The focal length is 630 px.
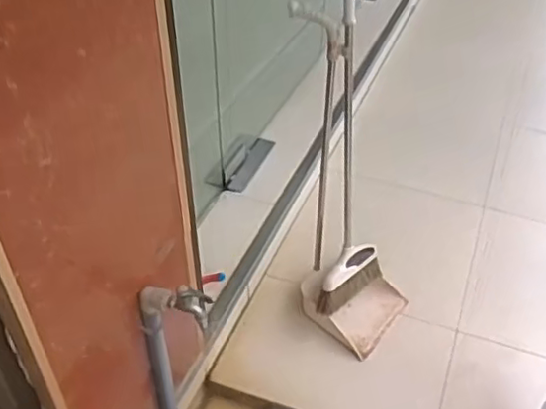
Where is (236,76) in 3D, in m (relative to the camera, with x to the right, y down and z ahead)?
(-0.139, -0.507, 2.570)

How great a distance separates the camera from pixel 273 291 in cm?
171.2

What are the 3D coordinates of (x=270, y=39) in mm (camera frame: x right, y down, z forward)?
(-5, -639, 2499)

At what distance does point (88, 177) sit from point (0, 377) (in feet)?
1.00

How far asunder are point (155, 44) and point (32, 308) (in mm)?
419

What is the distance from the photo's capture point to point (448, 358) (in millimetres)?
1634

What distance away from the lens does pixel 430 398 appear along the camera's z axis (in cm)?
159.0

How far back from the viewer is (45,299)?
898 millimetres

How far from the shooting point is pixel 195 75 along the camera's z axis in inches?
64.89

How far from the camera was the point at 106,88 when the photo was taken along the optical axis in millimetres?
888

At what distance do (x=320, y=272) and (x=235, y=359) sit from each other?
322 millimetres

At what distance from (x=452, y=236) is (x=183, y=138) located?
3.747 ft

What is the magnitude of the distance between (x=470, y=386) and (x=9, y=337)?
116.7 centimetres

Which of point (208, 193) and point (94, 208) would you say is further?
point (208, 193)

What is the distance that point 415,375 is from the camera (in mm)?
1626

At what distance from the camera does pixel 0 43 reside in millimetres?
690

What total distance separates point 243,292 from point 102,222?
80.1cm

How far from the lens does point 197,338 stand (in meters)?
1.49

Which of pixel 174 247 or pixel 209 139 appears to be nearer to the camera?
pixel 174 247

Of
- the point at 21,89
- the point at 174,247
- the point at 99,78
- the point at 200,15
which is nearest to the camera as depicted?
the point at 21,89

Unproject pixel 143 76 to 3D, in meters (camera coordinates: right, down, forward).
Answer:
(-0.189, -0.188, 0.962)

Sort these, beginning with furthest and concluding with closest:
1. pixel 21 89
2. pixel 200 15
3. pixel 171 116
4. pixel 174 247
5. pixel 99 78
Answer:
1. pixel 200 15
2. pixel 174 247
3. pixel 171 116
4. pixel 99 78
5. pixel 21 89

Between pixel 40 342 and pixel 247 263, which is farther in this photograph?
pixel 247 263
